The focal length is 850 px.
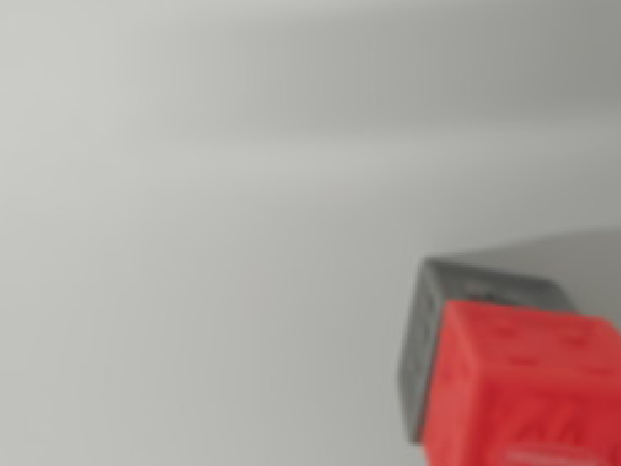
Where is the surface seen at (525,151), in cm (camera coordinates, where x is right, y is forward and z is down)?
(8.3, 32.6, -3.1)

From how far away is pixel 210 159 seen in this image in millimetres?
330

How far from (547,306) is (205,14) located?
0.541 feet

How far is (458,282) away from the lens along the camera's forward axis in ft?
1.039

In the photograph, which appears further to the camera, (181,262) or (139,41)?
(181,262)

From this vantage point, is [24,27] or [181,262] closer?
[24,27]

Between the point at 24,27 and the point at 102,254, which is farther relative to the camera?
the point at 102,254

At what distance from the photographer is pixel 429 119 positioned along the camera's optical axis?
324 millimetres

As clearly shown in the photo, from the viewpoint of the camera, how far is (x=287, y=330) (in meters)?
0.347

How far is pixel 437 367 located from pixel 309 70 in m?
0.119

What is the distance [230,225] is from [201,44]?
2.74 inches

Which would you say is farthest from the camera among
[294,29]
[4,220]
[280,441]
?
[280,441]

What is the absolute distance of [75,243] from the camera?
0.340 m

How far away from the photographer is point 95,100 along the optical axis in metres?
0.325

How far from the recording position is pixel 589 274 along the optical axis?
13.34 inches

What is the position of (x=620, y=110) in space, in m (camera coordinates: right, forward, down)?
(0.117, 0.322, -0.046)

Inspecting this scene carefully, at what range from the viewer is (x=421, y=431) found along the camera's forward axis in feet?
0.973

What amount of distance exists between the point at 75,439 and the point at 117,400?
26 mm

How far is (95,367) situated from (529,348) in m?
0.184

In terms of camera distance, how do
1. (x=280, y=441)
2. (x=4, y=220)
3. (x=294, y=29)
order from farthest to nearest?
(x=280, y=441) > (x=4, y=220) > (x=294, y=29)

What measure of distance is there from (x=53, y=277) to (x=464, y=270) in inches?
6.41

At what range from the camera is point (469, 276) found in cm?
32.6

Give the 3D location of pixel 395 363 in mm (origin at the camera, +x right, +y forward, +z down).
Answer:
(35, 350, 54)
